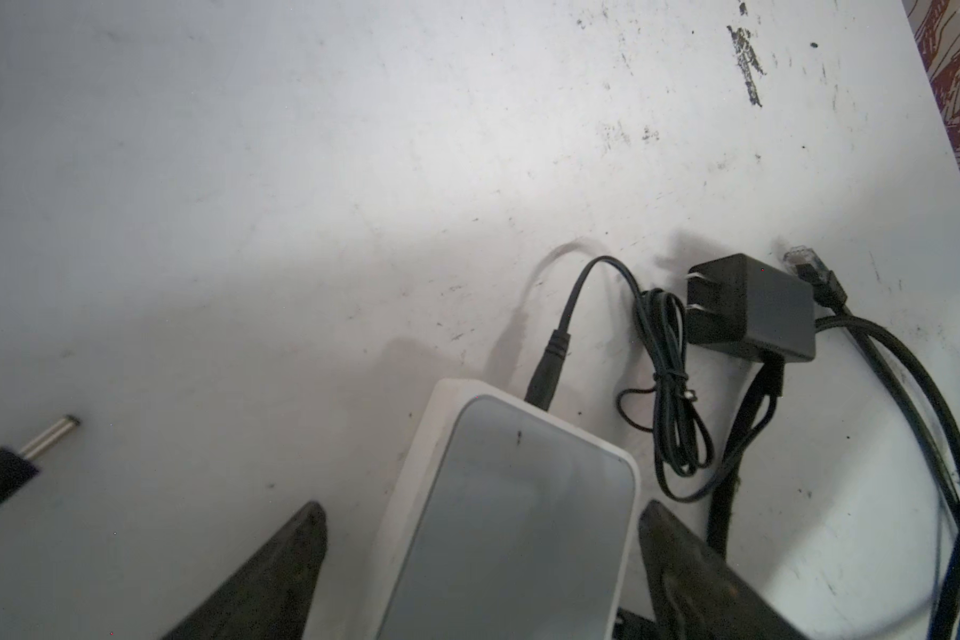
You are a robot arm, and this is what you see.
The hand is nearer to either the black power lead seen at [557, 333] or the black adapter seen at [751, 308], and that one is the black power lead.
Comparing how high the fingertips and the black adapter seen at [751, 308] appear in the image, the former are lower.
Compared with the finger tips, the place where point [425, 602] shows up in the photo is lower.
